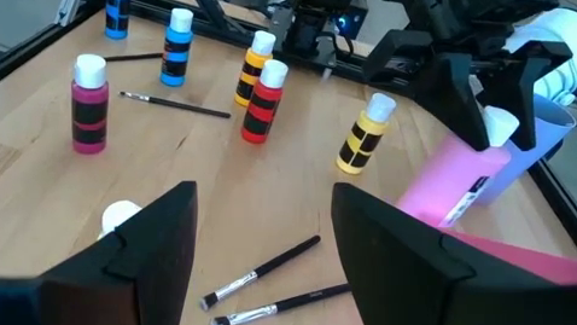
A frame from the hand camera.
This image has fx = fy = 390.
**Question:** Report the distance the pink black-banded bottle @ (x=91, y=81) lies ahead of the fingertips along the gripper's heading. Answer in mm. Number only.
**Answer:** 252

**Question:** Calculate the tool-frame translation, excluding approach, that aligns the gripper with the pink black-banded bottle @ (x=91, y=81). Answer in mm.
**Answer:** left by 139, then down by 26

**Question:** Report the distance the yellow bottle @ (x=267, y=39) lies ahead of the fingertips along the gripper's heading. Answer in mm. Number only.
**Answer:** 399

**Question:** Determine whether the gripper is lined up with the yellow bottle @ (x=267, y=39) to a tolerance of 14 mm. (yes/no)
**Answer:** No.

